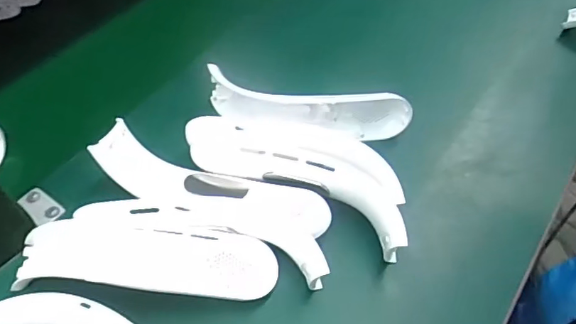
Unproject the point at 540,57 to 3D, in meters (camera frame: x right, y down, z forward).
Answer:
(0.298, -0.122, 0.591)

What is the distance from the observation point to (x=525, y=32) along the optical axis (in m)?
0.637

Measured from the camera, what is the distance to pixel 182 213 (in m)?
0.397

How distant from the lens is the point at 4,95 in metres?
0.493

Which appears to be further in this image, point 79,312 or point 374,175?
point 374,175

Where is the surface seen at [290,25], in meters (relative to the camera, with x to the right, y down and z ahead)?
(0.003, -0.171, 0.628)

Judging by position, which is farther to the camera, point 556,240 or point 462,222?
point 556,240

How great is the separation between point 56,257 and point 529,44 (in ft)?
1.875

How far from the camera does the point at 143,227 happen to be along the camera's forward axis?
38.3 cm

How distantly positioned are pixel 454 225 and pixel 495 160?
0.092m

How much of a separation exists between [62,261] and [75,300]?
0.174ft

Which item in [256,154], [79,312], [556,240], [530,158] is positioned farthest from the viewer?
[556,240]

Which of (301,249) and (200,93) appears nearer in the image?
(301,249)

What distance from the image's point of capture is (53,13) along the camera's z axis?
0.622 meters

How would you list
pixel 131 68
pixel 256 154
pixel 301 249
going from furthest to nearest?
1. pixel 131 68
2. pixel 256 154
3. pixel 301 249

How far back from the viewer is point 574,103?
542 millimetres

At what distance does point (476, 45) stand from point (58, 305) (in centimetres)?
53.1

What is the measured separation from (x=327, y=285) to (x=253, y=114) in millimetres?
192

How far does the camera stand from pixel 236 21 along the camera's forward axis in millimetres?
618

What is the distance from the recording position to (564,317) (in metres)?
0.694

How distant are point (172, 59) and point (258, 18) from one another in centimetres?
13.3

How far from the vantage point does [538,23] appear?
65.3 cm

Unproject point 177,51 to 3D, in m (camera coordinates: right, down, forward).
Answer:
(-0.124, -0.124, 0.566)
